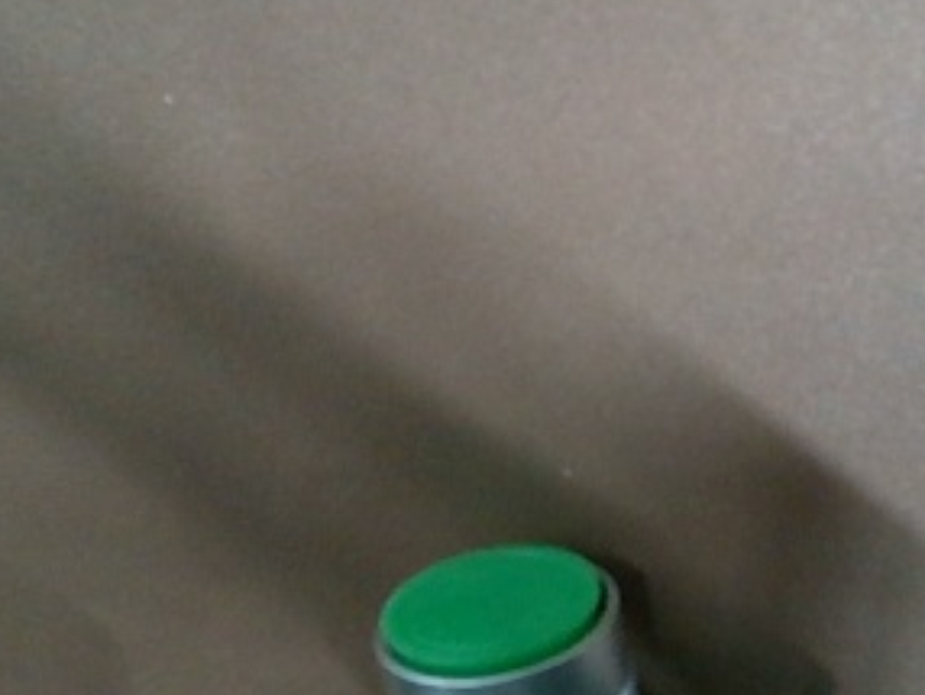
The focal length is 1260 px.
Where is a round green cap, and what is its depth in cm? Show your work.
Pixel: (489, 609)
Edges: (384, 630), (604, 593)
Size in the image = √((604 − 384)² + (630 − 593)²) = 223 px
Physical size ≈ 2.4 cm
Distance from the camera = focal length × physical size ÷ size in the image = 1260 × 2.4 ÷ 223 = 13.6 cm
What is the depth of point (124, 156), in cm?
13.4
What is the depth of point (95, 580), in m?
0.152
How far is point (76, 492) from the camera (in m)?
0.148
